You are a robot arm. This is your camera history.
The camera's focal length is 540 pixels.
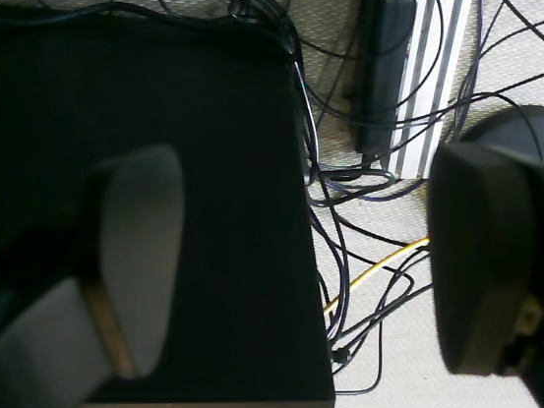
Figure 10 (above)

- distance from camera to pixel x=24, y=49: 0.517 metres
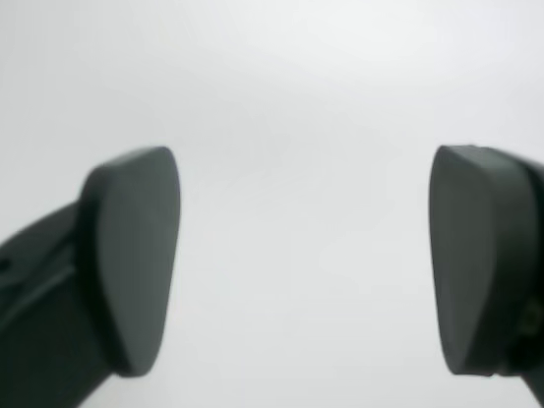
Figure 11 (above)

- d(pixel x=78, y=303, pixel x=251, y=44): 0.224 metres
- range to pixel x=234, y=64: 0.282 metres
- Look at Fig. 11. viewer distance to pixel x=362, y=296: 0.216 metres
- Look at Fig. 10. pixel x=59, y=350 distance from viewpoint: 0.081 metres
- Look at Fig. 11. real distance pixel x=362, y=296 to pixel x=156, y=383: 0.091 metres
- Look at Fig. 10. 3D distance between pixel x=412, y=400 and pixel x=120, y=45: 0.998 metres
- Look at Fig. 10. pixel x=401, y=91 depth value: 0.622 metres
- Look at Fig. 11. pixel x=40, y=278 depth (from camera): 0.079 metres
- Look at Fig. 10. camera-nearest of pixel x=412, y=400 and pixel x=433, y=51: Pixel x=433, y=51
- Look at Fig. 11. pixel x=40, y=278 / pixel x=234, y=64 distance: 0.220 metres
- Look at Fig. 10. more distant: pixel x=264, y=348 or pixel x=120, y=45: Pixel x=120, y=45
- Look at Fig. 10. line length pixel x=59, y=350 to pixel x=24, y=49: 0.506 metres
